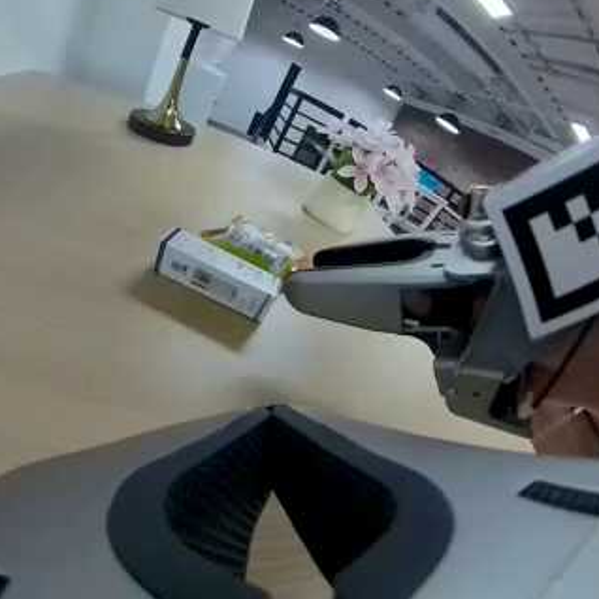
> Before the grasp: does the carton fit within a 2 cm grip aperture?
no
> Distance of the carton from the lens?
22.2 cm
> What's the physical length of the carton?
10.2 cm
